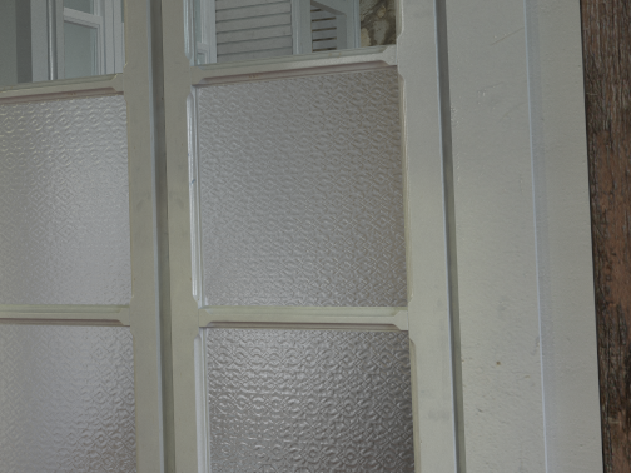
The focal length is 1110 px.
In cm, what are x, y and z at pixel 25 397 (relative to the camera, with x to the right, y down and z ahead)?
(-54, 30, 204)

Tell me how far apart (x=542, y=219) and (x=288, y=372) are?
0.48m

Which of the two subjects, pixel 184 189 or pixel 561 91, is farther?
pixel 184 189

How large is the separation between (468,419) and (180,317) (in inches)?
20.2

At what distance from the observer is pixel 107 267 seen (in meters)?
1.97

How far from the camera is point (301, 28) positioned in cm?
181

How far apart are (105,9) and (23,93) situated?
23 centimetres

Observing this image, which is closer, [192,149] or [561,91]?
[561,91]

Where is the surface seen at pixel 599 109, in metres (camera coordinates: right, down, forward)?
(0.41, -0.18, 1.63)

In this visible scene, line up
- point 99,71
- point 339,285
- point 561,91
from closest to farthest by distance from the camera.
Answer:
1. point 561,91
2. point 339,285
3. point 99,71

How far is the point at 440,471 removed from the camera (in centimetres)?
172

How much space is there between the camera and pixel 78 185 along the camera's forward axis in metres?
1.99

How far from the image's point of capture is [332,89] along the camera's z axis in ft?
5.87

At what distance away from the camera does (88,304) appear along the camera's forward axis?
1.99 metres

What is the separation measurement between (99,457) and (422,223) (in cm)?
74

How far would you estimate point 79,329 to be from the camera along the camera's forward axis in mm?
1995

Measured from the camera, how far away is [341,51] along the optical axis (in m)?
1.78

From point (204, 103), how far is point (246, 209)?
0.65ft

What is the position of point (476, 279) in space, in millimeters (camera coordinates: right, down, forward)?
(240, 64, 1693)

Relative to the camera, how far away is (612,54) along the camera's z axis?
1.62 metres

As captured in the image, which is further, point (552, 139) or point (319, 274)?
point (319, 274)

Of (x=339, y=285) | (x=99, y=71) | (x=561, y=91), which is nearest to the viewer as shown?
(x=561, y=91)

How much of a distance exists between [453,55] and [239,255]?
1.60 feet
